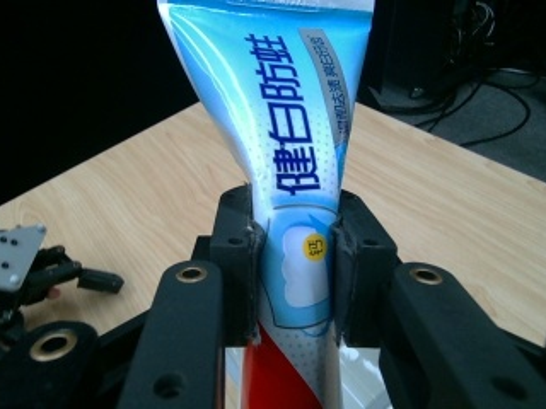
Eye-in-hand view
| point <507, 118> camera range | 1514 millimeters. |
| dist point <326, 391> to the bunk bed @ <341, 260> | Bunk bed not found. |
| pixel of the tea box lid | Can't see any tea box lid. |
| pixel of the toothpaste tube | <297, 162> |
